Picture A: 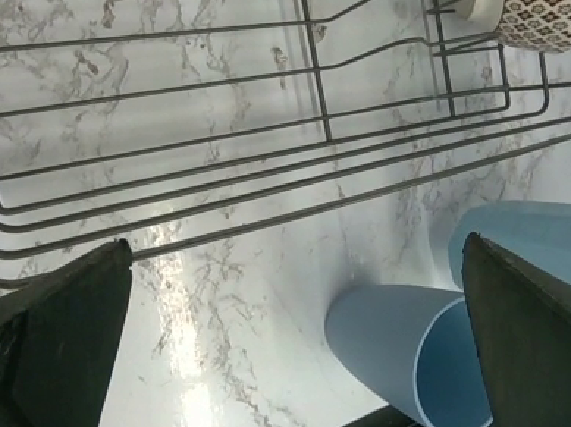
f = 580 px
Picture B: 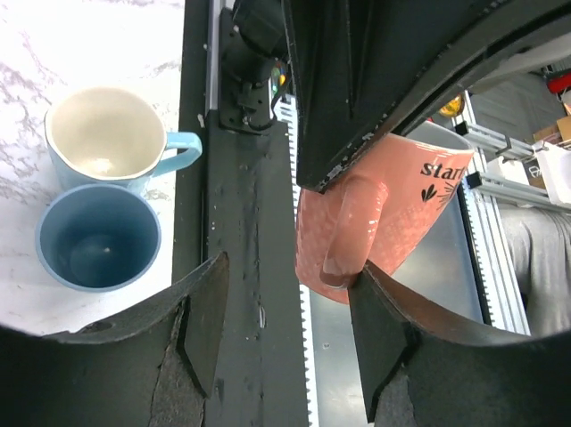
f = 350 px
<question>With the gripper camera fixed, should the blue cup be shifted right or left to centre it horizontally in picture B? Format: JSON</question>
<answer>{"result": "right"}</answer>
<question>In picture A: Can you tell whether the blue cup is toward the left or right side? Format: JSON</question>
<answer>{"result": "right"}</answer>
